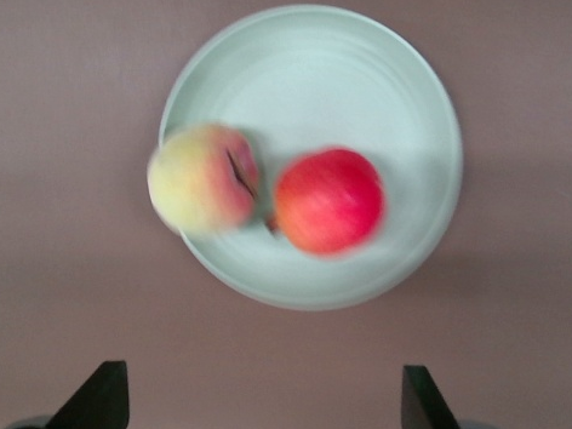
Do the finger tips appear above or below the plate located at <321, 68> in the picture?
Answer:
In the picture, the finger tips are below the plate located at <321, 68>.
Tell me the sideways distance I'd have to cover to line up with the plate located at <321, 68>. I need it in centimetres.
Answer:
2.9 centimetres right, approximately.
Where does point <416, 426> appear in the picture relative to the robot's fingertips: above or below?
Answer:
Point <416, 426> appears below the robot's fingertips in the picture.
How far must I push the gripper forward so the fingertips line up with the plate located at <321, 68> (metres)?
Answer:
0.214 metres.
